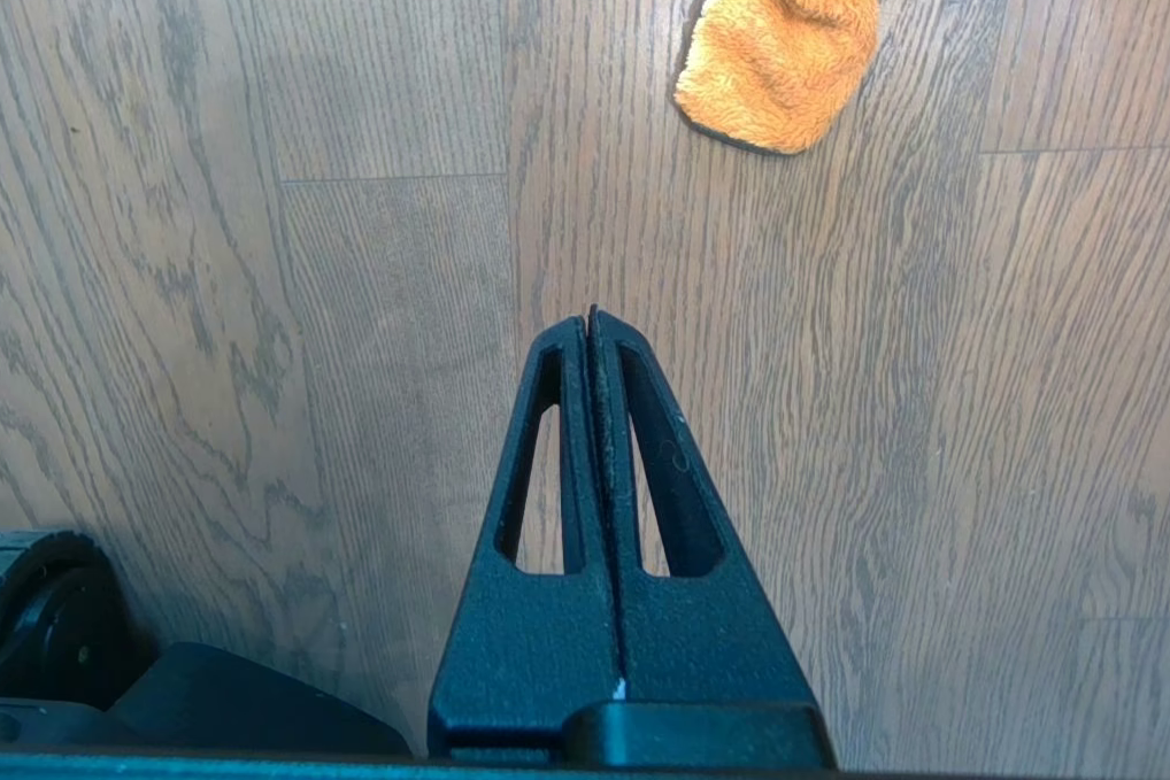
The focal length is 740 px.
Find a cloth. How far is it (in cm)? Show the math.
Location: (783, 43)
Endpoints: (700, 15), (865, 67)
Size in pixels = √((865 - 700)² + (67 - 15)²) = 173 px
Actual size ≈ 8.3 cm
Depth = focal length × actual size / size in pixels = 740 × 8.3 / 173 = 35.5 cm
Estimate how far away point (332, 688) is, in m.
0.53
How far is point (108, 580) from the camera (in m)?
0.49
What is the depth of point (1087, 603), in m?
0.50
